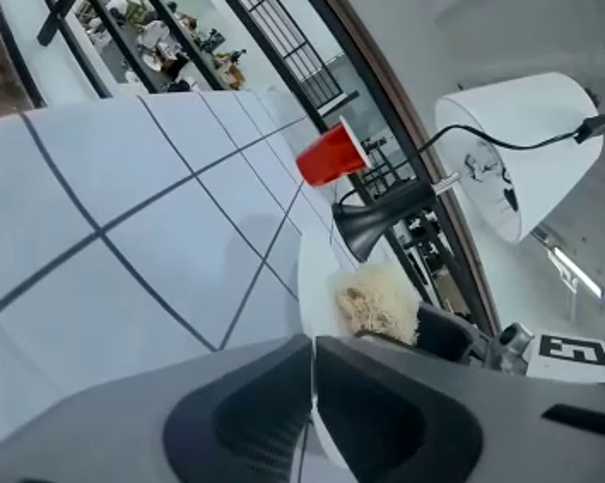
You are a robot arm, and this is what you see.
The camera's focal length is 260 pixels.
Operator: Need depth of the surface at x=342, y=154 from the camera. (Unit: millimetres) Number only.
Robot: 283
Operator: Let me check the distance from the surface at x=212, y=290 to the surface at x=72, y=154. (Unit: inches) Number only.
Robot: 3.3
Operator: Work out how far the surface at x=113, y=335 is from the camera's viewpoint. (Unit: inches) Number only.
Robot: 2.9
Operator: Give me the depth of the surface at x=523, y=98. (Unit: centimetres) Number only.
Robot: 20.5
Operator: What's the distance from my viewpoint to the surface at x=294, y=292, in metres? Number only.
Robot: 0.182
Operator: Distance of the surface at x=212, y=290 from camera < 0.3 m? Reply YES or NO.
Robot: YES
